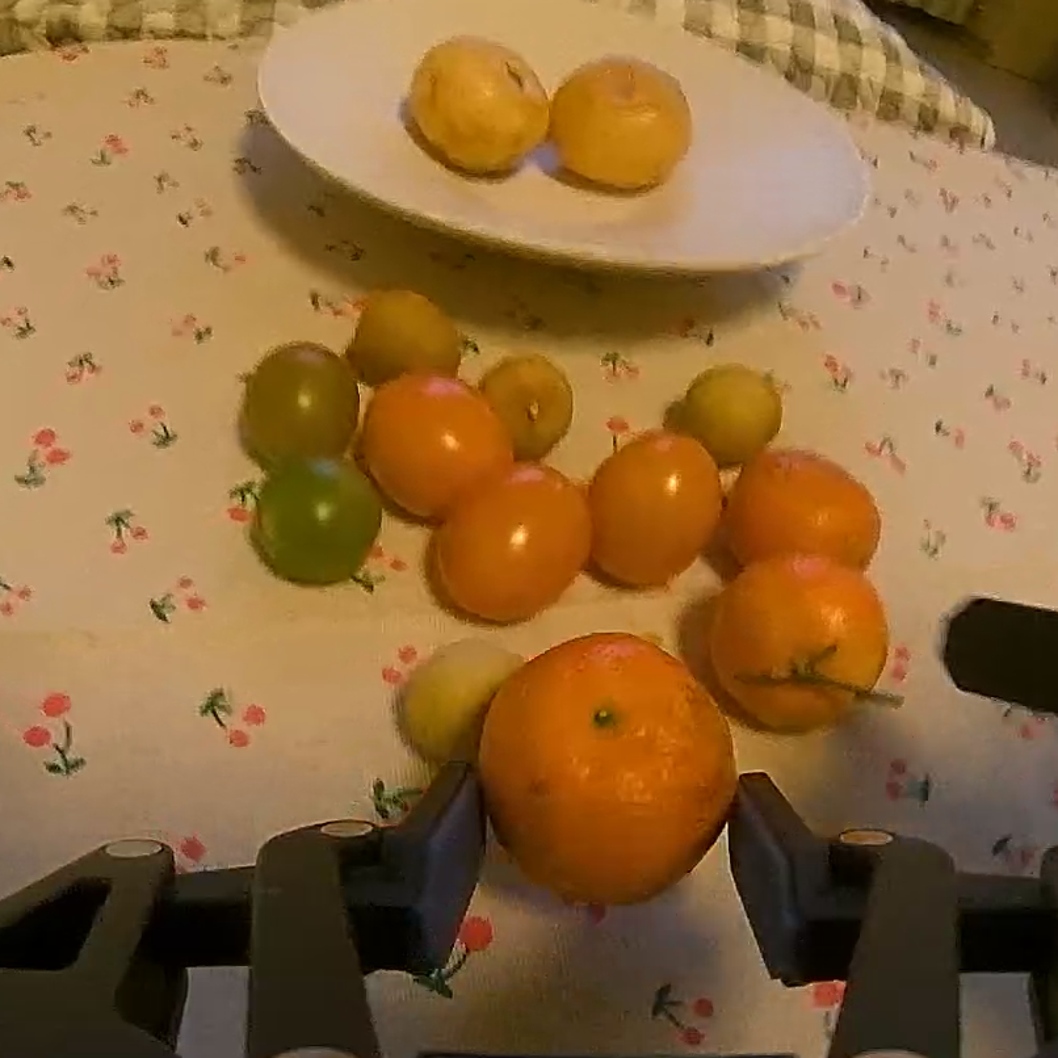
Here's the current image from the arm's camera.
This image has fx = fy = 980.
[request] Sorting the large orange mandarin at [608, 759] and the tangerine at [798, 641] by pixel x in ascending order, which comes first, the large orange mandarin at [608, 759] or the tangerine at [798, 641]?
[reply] the large orange mandarin
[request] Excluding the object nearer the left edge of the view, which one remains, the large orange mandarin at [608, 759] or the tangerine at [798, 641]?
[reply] the tangerine
